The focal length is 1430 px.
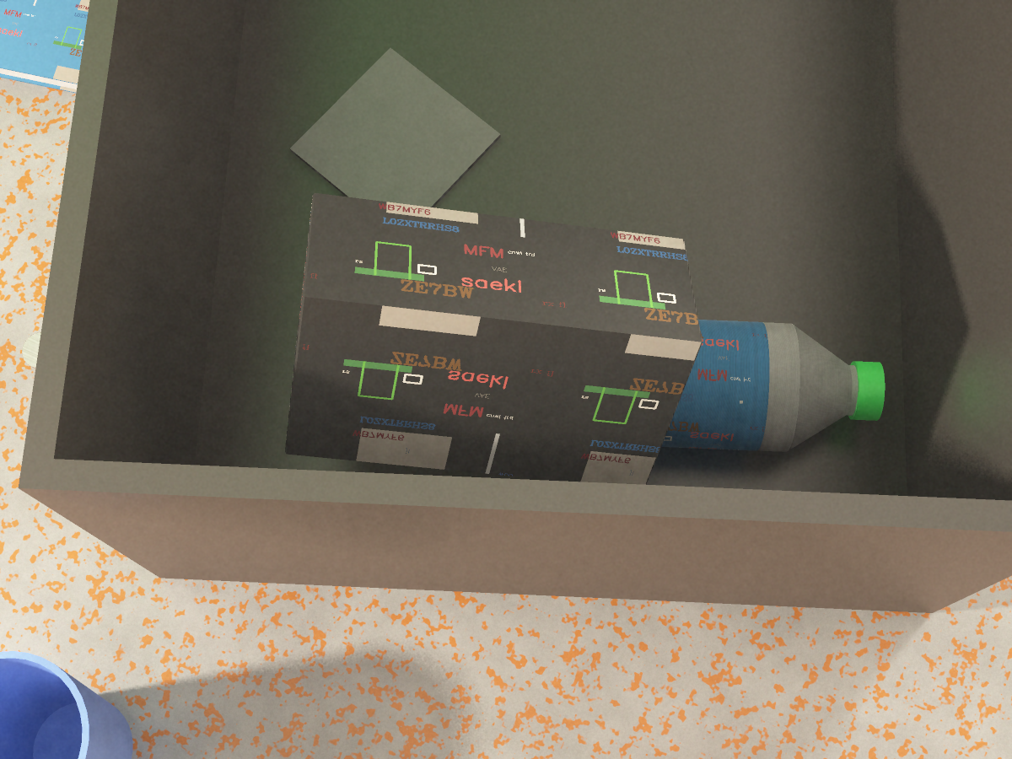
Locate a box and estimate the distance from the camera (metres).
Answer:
[488,342], 0.589 metres

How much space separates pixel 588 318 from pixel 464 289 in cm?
5.2

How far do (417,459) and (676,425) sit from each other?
14.4cm

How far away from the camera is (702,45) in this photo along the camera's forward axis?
0.829 m

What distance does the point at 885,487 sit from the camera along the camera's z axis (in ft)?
2.473

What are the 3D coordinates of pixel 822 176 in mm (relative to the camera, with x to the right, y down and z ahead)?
(178, -114, 805)

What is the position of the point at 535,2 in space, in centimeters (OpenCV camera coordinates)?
(1.7, -22.0, 83.8)

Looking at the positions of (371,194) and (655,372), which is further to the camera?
(371,194)

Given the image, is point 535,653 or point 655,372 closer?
point 655,372

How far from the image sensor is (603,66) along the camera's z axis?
826 millimetres

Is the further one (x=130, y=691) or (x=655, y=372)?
(x=130, y=691)

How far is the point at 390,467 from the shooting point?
29.91 inches

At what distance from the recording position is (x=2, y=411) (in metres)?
0.774

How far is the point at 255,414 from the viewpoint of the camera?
0.769m

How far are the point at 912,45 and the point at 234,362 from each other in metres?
0.406

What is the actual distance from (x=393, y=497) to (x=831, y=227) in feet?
1.205

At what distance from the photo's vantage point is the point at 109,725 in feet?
2.178

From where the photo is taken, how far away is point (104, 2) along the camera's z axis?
595 mm
